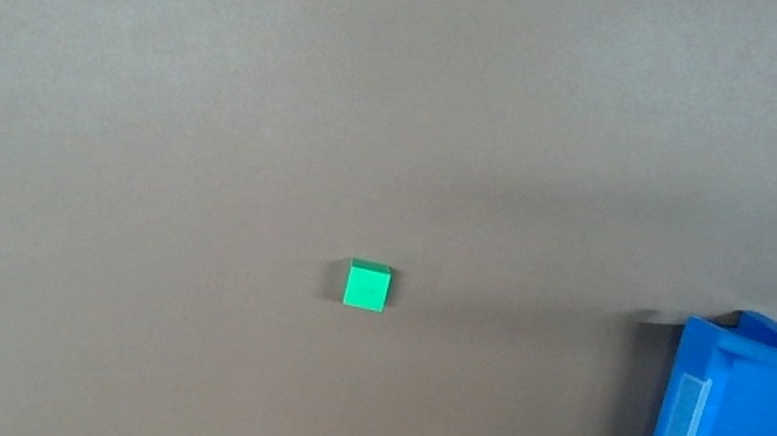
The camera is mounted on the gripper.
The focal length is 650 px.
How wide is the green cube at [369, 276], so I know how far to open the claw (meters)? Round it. 0.03 meters.
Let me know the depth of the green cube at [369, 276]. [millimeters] 561 millimeters.
